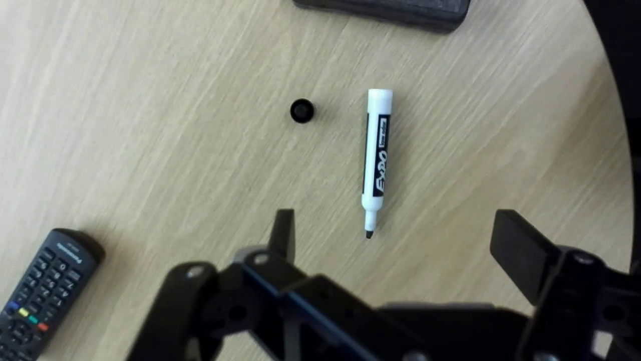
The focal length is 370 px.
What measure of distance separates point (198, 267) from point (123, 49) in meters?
0.29

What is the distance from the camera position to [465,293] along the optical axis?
31.8cm

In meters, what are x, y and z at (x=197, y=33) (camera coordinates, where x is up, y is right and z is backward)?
(0.126, -0.107, -0.312)

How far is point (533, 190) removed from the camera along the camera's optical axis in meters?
0.30

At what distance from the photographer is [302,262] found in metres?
0.33

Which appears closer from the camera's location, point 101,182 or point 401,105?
point 401,105

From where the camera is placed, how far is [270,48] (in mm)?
305

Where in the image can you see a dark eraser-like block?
(400, 9)

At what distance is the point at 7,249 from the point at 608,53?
0.56 meters

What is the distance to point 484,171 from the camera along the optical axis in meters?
0.30

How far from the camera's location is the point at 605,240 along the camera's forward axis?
0.30 meters

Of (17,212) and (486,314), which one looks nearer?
(486,314)

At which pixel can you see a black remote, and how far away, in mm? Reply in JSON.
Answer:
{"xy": [47, 291], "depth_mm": 341}

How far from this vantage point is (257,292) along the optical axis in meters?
0.11

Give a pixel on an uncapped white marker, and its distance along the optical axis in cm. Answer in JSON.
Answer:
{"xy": [376, 151], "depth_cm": 28.8}

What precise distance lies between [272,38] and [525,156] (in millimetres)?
225

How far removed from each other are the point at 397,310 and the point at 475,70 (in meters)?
0.25

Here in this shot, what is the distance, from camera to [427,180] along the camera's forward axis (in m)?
0.31

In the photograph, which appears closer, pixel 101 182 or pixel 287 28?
pixel 287 28

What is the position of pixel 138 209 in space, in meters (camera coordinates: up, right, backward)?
(-0.026, -0.175, -0.347)
